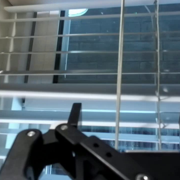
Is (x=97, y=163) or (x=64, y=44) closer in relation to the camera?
(x=97, y=163)

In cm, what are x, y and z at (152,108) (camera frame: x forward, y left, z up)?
(20.8, -7.1, -2.1)

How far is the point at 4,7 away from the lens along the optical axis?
0.754 ft

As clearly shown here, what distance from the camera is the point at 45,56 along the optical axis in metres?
0.248

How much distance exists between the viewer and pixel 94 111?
0.733 feet

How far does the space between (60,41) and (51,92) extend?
0.076 metres

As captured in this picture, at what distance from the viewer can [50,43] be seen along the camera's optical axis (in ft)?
0.831

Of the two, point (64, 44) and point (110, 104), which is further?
point (64, 44)

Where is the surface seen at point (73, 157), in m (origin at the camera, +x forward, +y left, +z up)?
(0.100, 0.009, -0.036)

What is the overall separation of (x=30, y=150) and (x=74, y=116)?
44 millimetres

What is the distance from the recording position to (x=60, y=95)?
22.9cm

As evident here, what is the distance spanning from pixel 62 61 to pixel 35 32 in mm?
54

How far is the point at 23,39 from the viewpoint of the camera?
0.803ft

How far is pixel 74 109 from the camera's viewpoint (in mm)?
143

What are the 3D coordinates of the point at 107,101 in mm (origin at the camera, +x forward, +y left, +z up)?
(222, -21, -14)

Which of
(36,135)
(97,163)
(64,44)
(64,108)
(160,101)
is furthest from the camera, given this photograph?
(64,44)

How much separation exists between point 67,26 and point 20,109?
0.435ft

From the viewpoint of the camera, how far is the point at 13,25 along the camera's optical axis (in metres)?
0.236

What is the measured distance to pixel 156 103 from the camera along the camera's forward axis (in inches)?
8.14

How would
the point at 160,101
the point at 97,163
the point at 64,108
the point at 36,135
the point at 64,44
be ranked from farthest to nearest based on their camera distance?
the point at 64,44
the point at 64,108
the point at 160,101
the point at 36,135
the point at 97,163

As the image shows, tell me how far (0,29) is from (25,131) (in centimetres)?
16.5

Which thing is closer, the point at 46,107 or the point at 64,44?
the point at 46,107

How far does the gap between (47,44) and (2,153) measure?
0.147 meters
